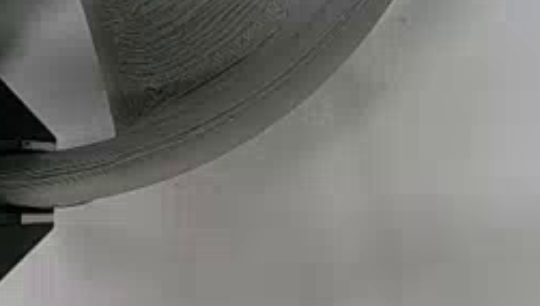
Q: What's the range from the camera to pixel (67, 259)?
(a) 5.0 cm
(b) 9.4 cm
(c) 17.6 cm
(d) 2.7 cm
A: (c)
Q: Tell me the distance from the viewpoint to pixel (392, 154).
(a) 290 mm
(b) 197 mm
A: (b)
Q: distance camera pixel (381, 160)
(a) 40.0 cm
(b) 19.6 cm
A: (b)
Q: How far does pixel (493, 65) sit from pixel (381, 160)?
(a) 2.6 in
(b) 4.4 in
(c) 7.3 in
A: (a)
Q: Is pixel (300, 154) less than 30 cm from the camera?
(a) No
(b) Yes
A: (b)
